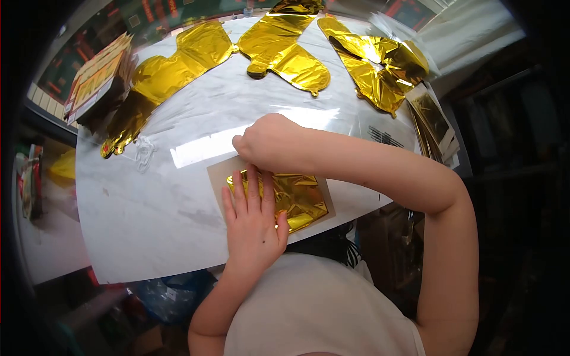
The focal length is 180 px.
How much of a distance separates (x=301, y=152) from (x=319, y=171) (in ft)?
0.10

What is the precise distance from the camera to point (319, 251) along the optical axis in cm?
42.6

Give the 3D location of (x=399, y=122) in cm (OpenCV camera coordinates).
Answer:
(28.4, -17.5, 39.4)

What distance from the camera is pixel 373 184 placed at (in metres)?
0.20

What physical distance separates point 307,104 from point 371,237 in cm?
65.0

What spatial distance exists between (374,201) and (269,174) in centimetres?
22.5

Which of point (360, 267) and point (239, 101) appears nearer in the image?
point (239, 101)

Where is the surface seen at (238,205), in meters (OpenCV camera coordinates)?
(-0.085, 0.027, 0.289)

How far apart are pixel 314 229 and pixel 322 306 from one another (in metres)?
0.14

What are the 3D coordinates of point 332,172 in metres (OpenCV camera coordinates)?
(0.046, -0.019, 0.199)

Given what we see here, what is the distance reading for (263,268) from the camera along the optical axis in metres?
0.27

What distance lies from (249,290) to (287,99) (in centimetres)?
36.0

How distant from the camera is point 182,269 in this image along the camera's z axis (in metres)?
0.27

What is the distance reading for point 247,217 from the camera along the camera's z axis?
28.3 centimetres

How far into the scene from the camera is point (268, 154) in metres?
0.21

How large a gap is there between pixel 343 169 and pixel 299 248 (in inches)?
11.44

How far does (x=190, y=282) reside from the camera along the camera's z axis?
0.60 m

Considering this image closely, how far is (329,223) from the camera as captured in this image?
33.7 cm

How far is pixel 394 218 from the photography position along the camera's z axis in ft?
2.38
